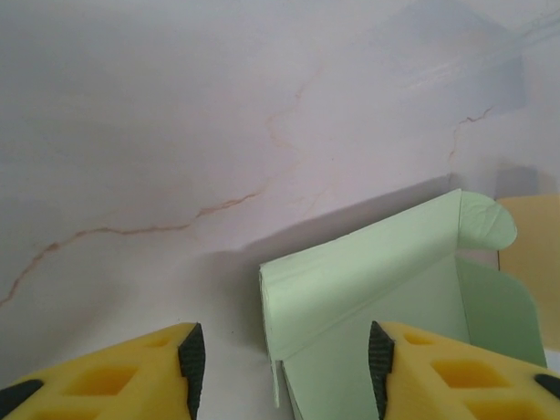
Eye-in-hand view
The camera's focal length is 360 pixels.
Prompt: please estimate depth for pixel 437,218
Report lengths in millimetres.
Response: It's roughly 213 mm from the lens.

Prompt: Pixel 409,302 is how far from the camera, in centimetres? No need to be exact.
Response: I'd say 19 cm.

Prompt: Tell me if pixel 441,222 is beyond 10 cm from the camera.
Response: yes

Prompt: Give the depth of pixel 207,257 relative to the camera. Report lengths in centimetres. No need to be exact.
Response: Roughly 12 cm from the viewpoint.

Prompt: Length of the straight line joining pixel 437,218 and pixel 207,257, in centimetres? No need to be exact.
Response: It comes to 15 cm.

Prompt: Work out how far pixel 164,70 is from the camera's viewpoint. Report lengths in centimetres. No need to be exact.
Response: 12 cm from the camera.

